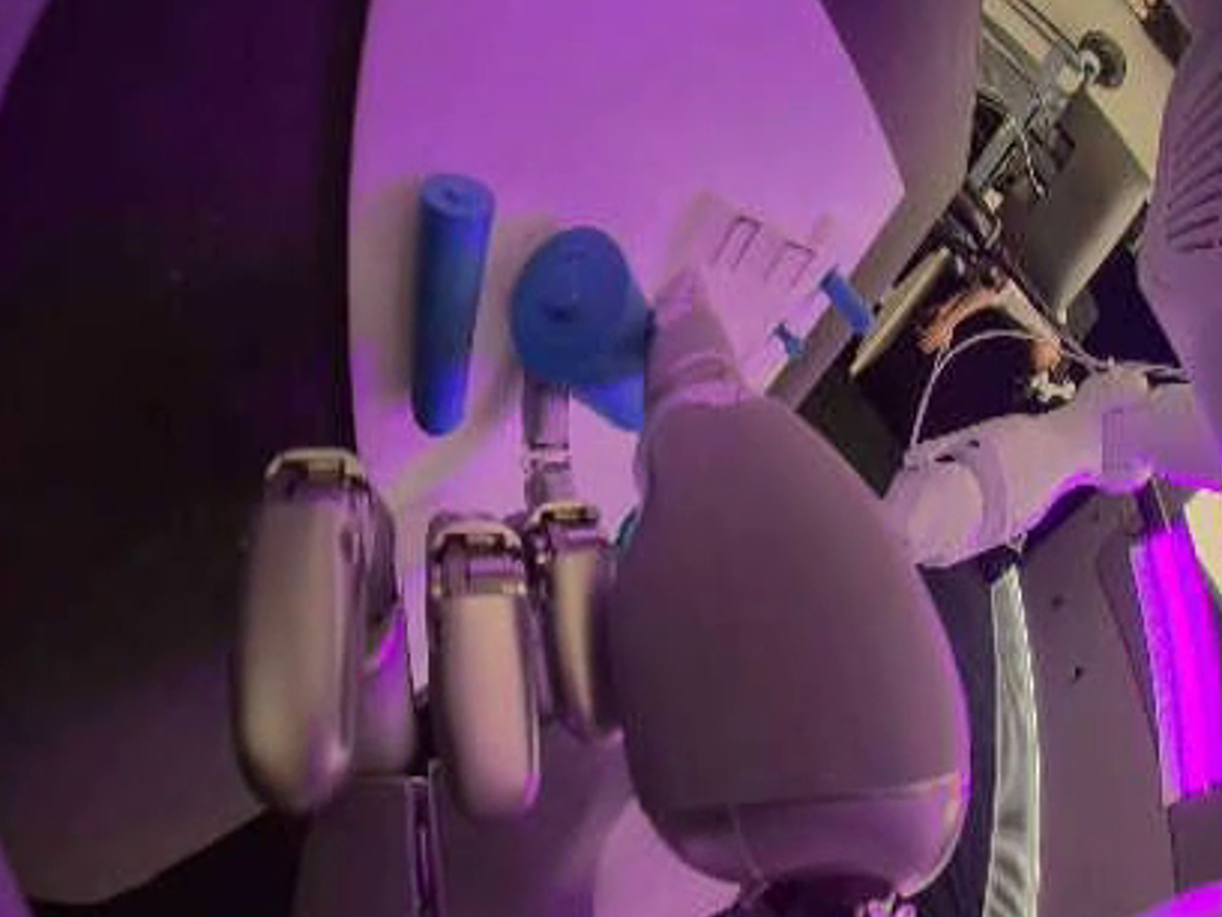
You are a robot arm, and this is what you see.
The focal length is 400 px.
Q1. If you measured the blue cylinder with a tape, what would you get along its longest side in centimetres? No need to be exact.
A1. ~5 centimeters.

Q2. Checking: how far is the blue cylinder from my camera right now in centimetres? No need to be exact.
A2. ~7 centimeters.

